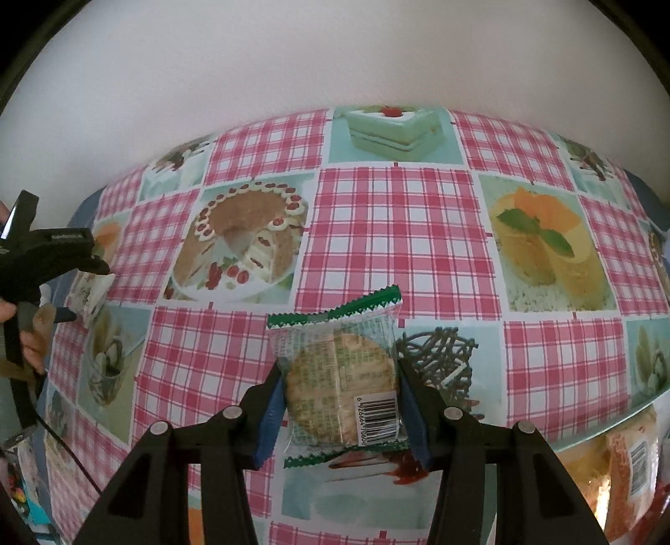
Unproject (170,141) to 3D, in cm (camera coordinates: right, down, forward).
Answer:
(-25.8, -23.5, 27.7)

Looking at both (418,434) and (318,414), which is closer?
(418,434)

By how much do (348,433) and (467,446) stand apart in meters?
0.06

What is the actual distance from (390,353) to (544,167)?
232 millimetres

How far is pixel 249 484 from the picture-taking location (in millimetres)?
110

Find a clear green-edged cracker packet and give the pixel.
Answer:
(341,377)

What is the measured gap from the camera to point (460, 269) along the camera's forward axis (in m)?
0.14

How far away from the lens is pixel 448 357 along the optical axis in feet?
0.41

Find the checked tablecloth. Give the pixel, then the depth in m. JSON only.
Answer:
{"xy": [397, 235], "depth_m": 0.161}

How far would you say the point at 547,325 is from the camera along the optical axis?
0.12 metres

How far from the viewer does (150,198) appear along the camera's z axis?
230 millimetres

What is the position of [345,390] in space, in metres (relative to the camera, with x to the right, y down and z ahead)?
(0.003, 0.042, 0.109)

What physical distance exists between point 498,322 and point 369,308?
80 mm

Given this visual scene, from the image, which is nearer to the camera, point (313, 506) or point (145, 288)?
point (313, 506)

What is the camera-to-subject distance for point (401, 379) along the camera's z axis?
0.10 meters

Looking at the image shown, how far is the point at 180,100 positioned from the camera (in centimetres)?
22.1

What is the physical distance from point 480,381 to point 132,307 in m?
0.27

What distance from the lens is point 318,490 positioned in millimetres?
106

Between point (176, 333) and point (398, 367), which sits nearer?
point (398, 367)
